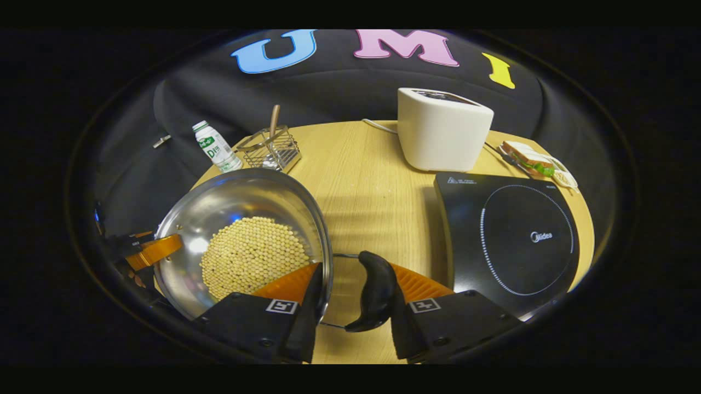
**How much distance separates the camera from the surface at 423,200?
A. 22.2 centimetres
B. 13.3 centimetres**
A

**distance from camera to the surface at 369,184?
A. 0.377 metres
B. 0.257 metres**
B

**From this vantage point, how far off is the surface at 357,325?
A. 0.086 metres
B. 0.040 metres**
A

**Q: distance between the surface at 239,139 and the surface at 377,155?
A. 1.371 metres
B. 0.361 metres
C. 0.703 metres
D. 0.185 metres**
C

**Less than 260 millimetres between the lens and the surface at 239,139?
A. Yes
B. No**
B

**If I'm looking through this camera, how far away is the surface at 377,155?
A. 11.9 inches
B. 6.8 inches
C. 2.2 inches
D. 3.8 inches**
A

